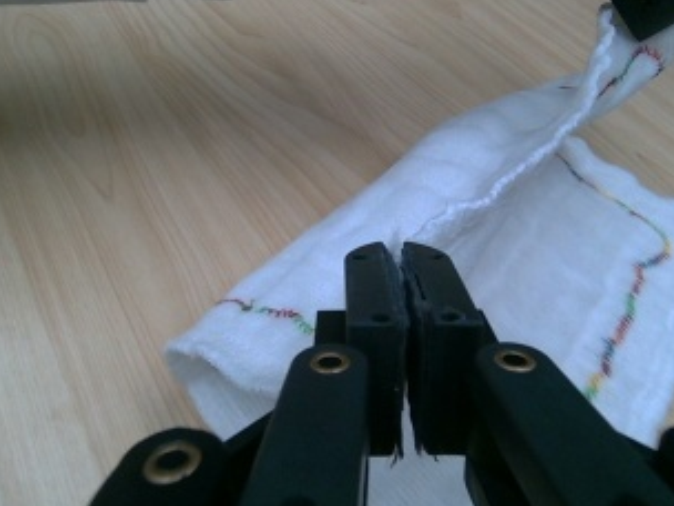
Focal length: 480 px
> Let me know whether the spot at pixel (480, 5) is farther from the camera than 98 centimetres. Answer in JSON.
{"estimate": false}
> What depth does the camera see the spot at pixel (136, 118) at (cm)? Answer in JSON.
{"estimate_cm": 26.4}
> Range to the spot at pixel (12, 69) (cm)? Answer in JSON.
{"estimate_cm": 27.6}
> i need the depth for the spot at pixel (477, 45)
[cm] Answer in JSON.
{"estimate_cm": 35.5}
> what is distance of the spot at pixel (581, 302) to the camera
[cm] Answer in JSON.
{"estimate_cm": 22.7}
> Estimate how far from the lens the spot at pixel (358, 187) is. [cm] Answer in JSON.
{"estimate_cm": 25.4}
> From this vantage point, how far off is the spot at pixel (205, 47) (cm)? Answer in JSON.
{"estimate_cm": 31.1}
